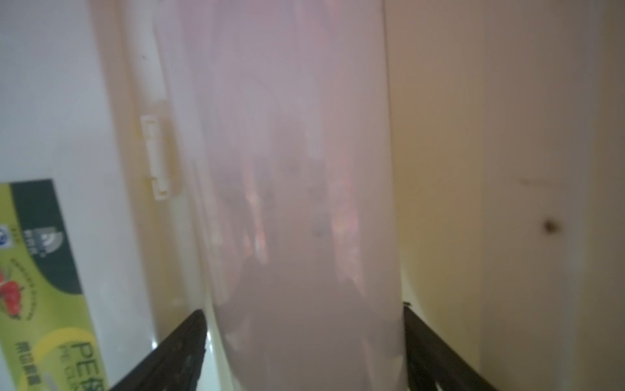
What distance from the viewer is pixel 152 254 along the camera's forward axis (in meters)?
0.085

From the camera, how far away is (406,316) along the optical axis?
85mm

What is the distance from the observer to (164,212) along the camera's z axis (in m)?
0.084

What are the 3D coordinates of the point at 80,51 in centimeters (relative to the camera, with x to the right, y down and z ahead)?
(-7.3, -4.4, 7.2)

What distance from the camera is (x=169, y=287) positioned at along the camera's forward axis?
88 mm

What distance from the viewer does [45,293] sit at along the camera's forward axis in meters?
0.083

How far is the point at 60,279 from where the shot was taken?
0.082 m

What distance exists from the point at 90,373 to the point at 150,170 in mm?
83

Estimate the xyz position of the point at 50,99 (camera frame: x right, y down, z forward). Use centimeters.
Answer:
(-8.6, -3.0, 7.4)

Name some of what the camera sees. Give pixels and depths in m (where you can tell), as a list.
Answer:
- translucent white plastic wrap roll [297,169]
- yellow-green label [43,270]: 0.081 m
- cream dispenser [61,102]: 0.073 m

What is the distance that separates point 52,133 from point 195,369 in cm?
9.3

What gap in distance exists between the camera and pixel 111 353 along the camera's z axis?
0.090m

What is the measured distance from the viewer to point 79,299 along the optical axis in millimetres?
85

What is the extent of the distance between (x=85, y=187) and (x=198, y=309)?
0.058 m
